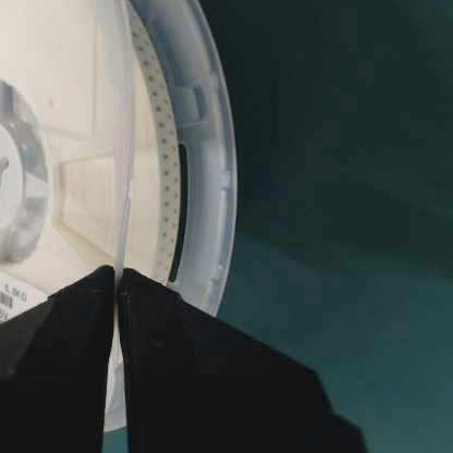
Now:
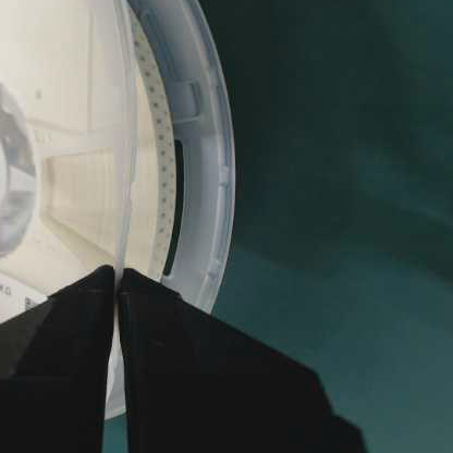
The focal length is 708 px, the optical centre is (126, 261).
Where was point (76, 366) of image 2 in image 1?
on the gripper
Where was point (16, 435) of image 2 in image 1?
on the gripper
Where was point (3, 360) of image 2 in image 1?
on the gripper
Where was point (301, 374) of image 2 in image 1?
on the gripper
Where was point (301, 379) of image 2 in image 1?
on the gripper
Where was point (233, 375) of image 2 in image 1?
on the gripper
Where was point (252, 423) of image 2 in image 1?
on the gripper
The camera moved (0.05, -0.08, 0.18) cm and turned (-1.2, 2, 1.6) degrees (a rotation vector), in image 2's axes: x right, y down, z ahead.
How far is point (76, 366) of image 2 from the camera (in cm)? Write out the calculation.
Same point in image 1: it moves with the camera, so can't triangulate
Estimated depth ≈ 9.8 cm
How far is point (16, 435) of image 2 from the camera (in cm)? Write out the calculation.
Same point in image 1: it moves with the camera, so can't triangulate
Estimated depth ≈ 7.8 cm
